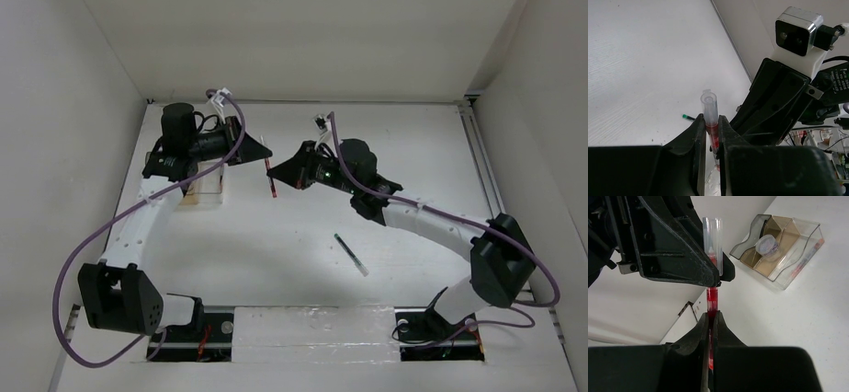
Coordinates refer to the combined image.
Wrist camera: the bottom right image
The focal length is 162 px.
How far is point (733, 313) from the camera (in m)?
0.519
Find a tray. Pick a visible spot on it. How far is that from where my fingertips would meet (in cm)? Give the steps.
Where the fingertips would meet: pixel (713, 316), depth ≈ 14.9 cm
Tray: pixel (749, 242), depth ≈ 54.3 cm
Ahead = object depth - fingertip depth = 54.3 - 14.9 = 39.4 cm
Right of the fingertips ≈ 10.7 cm
Down from the fingertips ≈ -19.6 cm
Total distance = √(ahead² + right² + down²) = √(39.4² + 10.7² + (-19.6)²) = 45.3 cm
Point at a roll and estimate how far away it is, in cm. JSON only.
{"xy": [767, 244], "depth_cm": 45.4}
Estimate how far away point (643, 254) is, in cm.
14.5
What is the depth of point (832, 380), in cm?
27.6
